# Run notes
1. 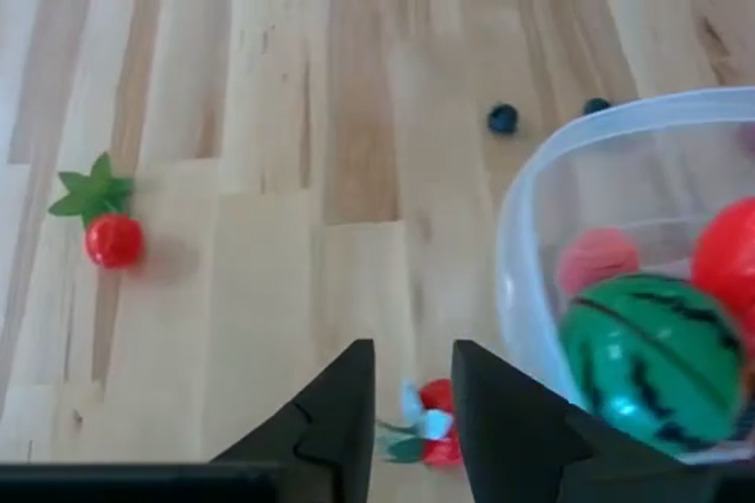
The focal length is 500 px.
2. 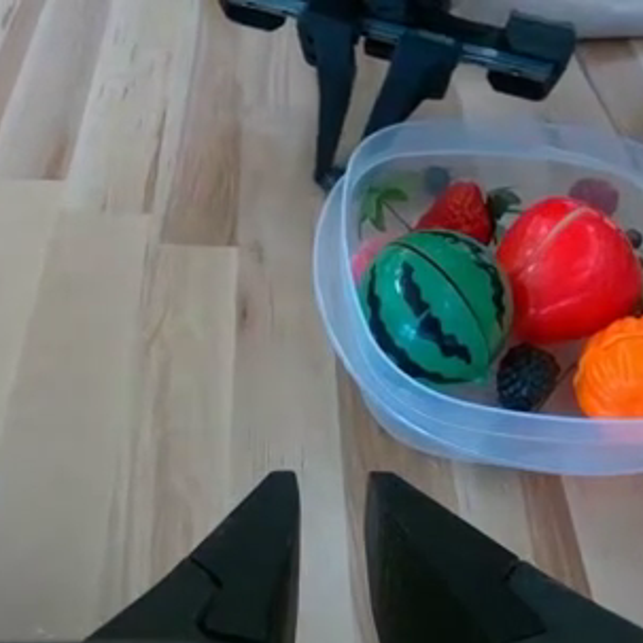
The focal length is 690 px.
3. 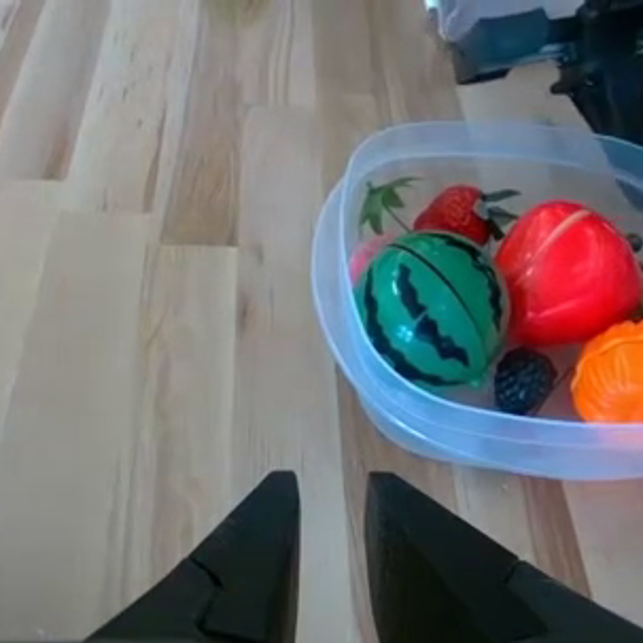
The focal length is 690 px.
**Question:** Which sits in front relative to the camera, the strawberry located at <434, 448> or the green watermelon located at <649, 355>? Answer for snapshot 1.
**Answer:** The green watermelon.

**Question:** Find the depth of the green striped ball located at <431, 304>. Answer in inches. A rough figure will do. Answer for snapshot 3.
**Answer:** 9 inches.

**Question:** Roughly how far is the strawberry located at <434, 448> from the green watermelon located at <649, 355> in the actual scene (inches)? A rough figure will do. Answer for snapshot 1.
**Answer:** 3 inches.

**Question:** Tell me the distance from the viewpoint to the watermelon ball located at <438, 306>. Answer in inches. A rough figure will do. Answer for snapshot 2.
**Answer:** 9 inches.

